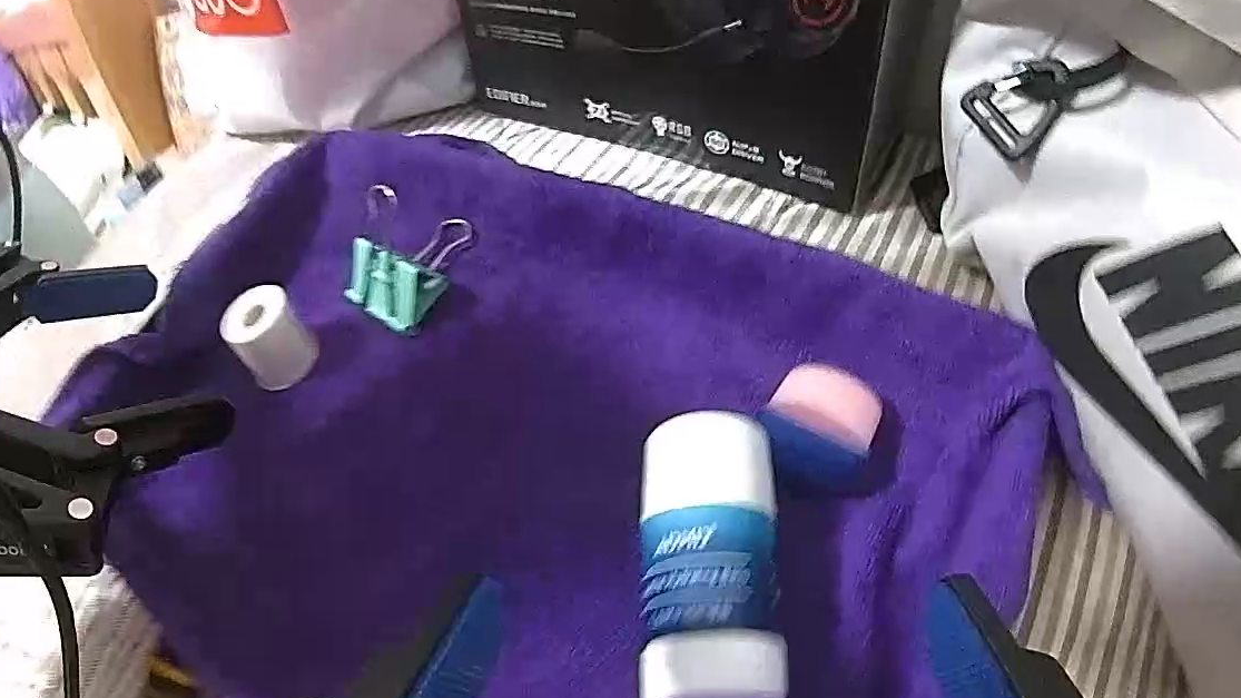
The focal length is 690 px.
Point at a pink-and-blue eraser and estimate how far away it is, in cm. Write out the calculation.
Position in the image: (826, 431)
Edge pixels: (798, 483), (834, 367)
Size in pixels = sqrt((834 - 798)^2 + (483 - 367)^2) = 121 px
True size: about 3.8 cm
Distance from the camera = focal length * true size / size in pixels = 690 * 3.8 / 121 = 21.7 cm
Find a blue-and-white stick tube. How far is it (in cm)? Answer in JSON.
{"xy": [709, 564], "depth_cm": 16.2}
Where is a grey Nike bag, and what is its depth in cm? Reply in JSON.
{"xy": [1202, 370], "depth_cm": 14.2}
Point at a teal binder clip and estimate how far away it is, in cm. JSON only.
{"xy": [395, 286], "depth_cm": 24.0}
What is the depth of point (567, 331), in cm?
24.4
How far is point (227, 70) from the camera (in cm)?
27.5
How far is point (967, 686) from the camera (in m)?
0.085
